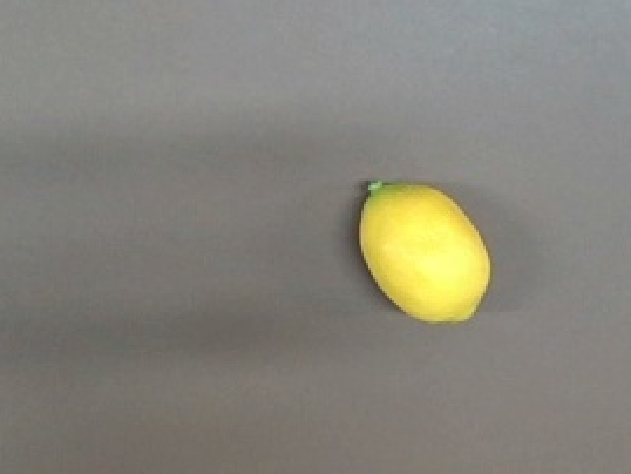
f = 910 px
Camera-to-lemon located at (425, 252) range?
About 19.0 in
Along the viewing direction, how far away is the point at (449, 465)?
About 22.6 in
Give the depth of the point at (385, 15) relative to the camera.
About 20.4 in
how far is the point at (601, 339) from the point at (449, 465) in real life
About 5.0 in
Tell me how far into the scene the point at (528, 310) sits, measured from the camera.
About 21.6 in
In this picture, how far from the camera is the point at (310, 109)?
About 21.1 in
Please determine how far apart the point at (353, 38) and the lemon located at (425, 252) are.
About 5.2 in
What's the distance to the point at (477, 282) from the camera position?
About 19.2 in
